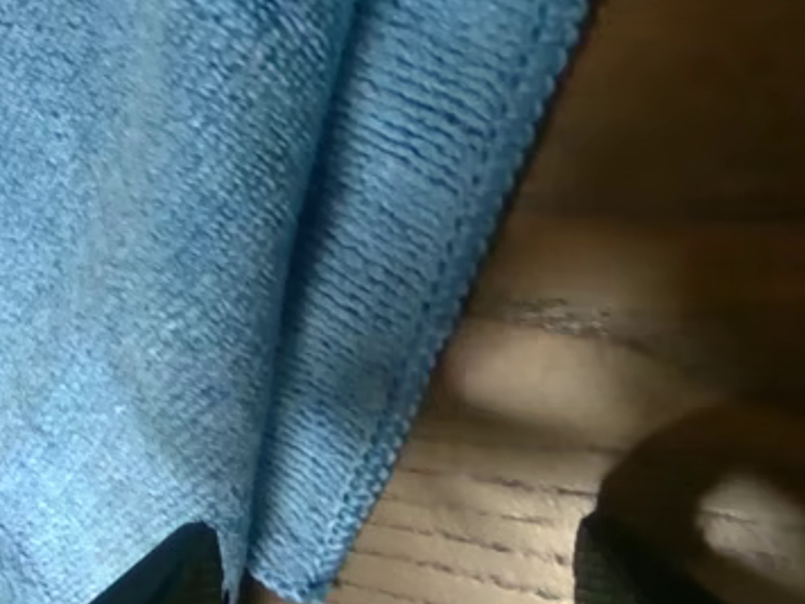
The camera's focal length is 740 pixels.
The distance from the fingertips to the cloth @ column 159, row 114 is 65 millimetres.
